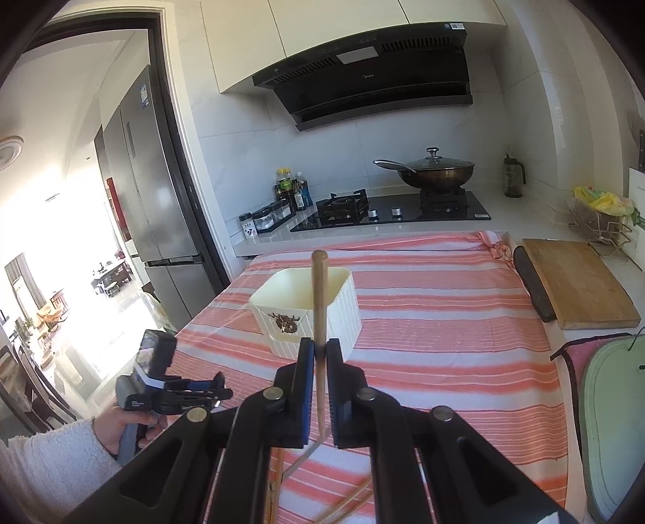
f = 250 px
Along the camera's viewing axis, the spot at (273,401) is 0.07 m out.
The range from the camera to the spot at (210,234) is 0.94 m.
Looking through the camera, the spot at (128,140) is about 0.90 m away.
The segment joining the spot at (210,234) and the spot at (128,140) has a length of 0.84 m.
